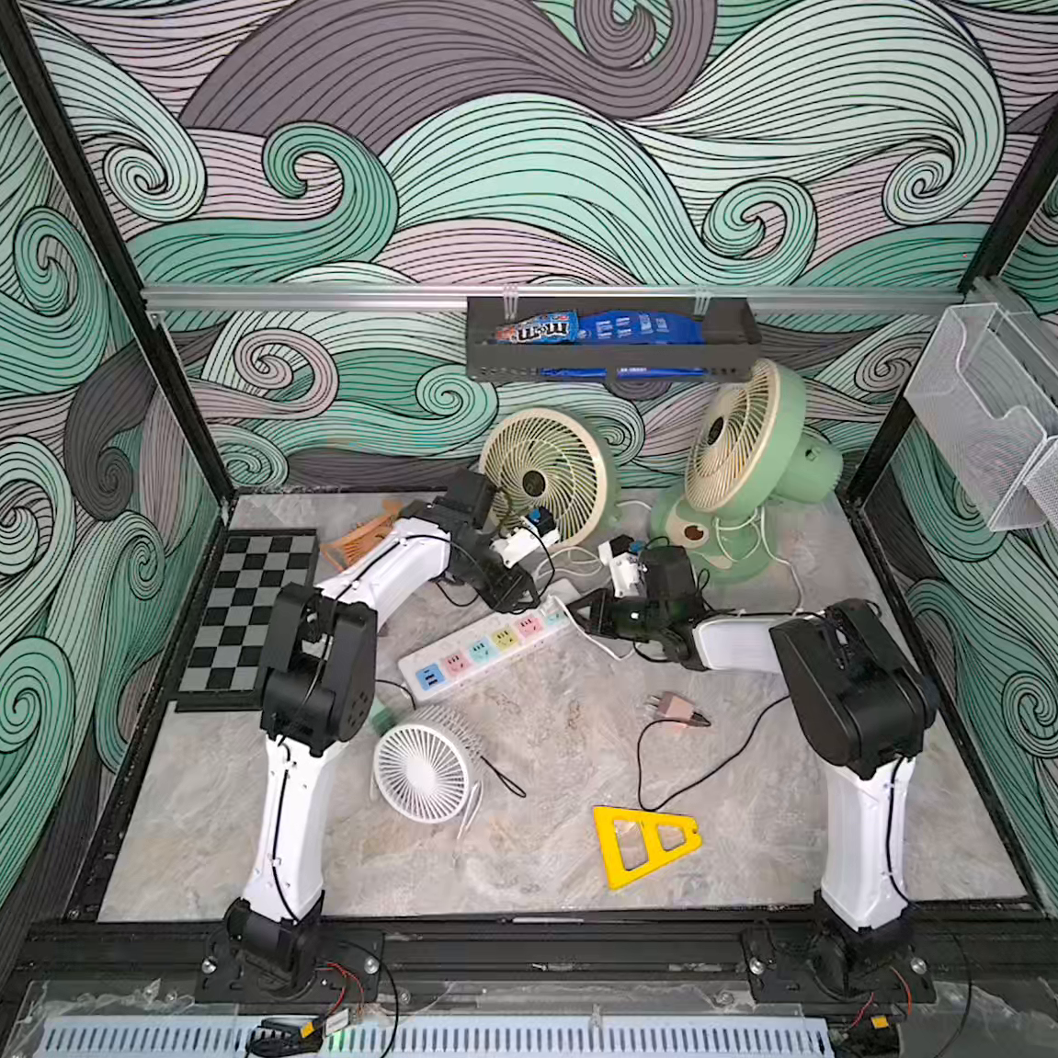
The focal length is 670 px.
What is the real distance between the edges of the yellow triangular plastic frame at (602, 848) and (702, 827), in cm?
12.8
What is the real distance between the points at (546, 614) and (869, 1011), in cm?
59.6
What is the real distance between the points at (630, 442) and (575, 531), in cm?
24.4
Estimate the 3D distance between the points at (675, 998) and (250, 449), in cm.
104.6
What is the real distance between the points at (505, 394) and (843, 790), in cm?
77.6
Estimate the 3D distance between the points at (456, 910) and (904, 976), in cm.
50.2
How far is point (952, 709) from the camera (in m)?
1.01
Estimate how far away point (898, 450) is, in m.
1.16
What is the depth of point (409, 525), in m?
0.74
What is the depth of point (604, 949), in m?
0.77
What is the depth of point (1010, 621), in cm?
90.8
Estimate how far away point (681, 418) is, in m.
1.16
